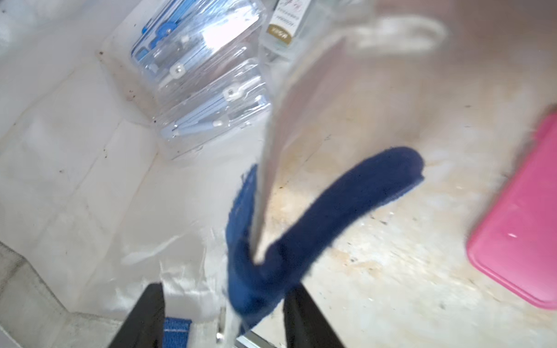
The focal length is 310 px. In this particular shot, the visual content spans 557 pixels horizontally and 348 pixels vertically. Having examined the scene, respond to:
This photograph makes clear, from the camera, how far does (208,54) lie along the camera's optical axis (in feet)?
0.883

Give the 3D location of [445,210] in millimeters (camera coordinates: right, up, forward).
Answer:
(111, -21, 249)

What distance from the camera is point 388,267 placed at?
0.273 metres

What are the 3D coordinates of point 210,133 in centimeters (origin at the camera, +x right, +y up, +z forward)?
(-6.9, 3.7, 29.8)

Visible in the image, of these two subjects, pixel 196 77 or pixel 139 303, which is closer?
pixel 139 303

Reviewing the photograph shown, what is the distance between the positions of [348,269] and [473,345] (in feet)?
0.277

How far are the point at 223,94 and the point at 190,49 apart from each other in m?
0.051

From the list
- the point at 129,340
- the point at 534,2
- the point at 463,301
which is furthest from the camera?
the point at 463,301

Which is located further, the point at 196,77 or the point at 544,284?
the point at 196,77

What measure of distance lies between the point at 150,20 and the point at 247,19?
9.7 centimetres

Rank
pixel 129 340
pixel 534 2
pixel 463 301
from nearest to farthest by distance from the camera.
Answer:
1. pixel 129 340
2. pixel 534 2
3. pixel 463 301

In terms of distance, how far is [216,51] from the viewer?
267mm

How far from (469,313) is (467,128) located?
0.117 m

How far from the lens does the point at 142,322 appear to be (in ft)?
0.256

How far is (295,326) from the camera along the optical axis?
93 mm

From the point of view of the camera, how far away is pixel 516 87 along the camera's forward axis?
8.65 inches

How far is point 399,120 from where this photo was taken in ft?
0.825

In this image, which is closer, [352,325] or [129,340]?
[129,340]

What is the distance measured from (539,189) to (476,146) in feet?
0.121

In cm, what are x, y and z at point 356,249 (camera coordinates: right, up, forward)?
(5.9, -5.6, 28.2)

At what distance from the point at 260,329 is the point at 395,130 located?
0.224 m

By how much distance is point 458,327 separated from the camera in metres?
0.258

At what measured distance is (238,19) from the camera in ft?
0.834
